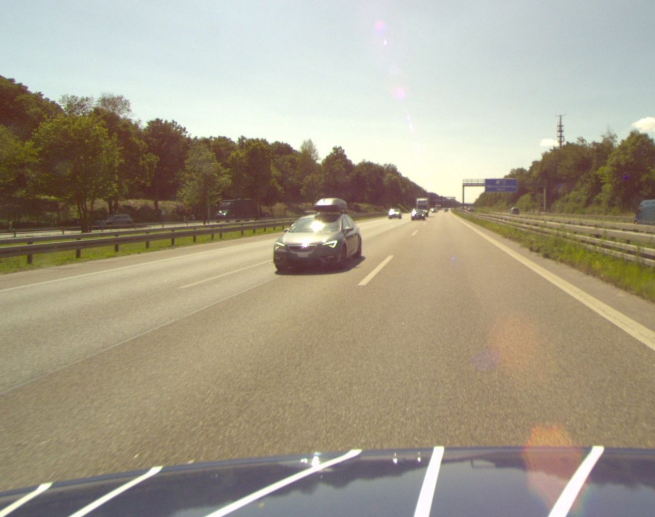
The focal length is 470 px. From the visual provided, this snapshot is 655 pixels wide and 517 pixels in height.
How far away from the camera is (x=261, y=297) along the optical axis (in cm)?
983

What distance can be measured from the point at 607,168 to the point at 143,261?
2730 inches

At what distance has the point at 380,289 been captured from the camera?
9815 mm

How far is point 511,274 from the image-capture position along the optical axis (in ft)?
33.7

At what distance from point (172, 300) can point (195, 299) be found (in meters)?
0.39

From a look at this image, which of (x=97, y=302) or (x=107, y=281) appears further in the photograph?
(x=107, y=281)

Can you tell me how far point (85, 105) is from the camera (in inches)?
3028

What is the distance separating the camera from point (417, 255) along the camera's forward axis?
16.1 metres

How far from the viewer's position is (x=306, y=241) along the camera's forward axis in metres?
12.5

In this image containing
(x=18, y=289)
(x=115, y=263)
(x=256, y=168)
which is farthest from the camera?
(x=256, y=168)

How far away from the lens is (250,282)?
11.9m

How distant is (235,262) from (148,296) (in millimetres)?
5735

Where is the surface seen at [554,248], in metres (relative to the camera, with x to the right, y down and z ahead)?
(6.86, -0.25, 13.03)

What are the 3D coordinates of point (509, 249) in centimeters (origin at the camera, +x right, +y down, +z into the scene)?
(653, -27, 1579)

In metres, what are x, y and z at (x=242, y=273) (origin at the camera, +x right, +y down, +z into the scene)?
(-2.03, 0.36, 13.55)

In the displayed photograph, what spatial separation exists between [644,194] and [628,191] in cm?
778

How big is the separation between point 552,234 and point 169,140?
8212cm

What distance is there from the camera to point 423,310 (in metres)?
7.54

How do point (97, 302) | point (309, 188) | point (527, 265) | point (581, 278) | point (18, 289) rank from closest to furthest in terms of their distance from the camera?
point (581, 278), point (97, 302), point (527, 265), point (18, 289), point (309, 188)

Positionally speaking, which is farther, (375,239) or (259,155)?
(259,155)

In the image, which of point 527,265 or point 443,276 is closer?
point 443,276

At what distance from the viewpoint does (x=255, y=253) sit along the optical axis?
19.9 m

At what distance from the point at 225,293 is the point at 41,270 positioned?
9.13 meters
